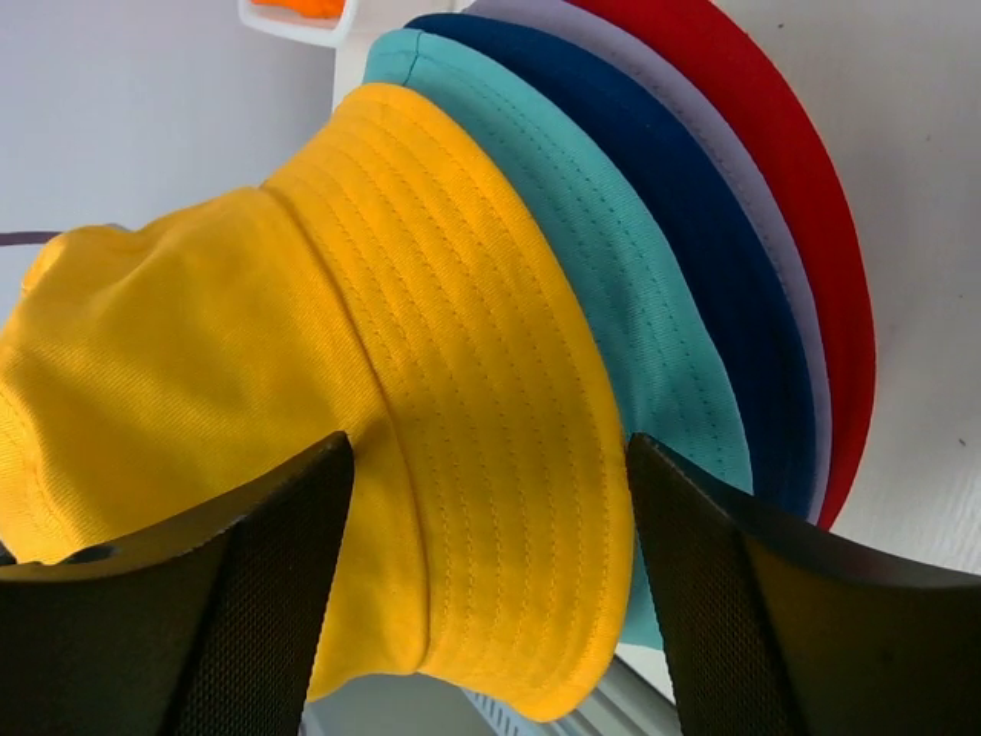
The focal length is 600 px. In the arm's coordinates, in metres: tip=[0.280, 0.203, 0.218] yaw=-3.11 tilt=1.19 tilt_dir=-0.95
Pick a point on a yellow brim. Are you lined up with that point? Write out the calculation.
Yellow brim: pixel (506, 445)
Going straight down, the gripper lands at: (479, 435)
Gap right in the picture ≈ 0.011 m
Gap up in the picture ≈ -0.001 m
Picture right, in the arm's axes = (cos(yaw), sin(yaw)) = (cos(-3.11), sin(-3.11)) = (-1.000, -0.032)
Picture up, in the arm's axes = (-sin(yaw), cos(yaw)) = (0.032, -1.000)
Move = gap right × picture right + gap up × picture up = 0.011 × (-1.000, -0.032) + (-0.001) × (0.032, -1.000) = (-0.011, 0.001) m
Goal = tip + move = (0.280, 0.203) + (-0.011, 0.001) = (0.269, 0.204) m
Distance to move = √((-0.011)² + 0.001²) = 0.011 m
Lined up (within 0.02 m)? 0.011 < 0.02, so yes
